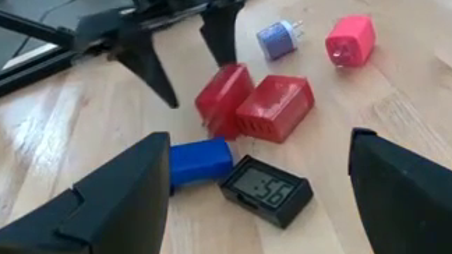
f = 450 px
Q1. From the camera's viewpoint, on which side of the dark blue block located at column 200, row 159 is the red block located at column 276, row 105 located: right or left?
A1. right

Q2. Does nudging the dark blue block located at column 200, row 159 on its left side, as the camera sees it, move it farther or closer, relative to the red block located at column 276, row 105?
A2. closer

